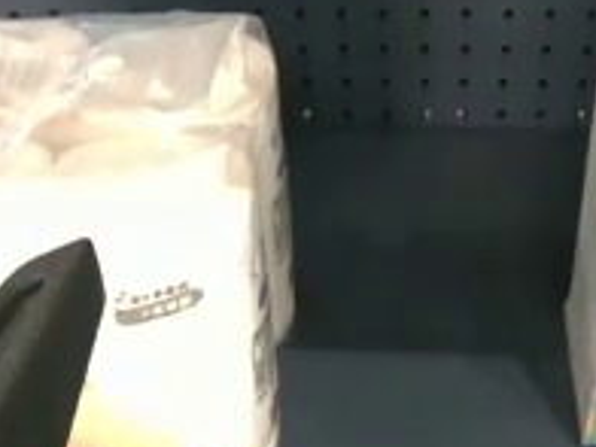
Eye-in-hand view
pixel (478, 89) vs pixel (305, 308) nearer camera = Pixel (305, 308)
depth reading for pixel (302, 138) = 64.1 cm
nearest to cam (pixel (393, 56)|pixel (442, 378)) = Pixel (442, 378)
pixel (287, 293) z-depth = 51.5 cm
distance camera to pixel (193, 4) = 61.4 cm
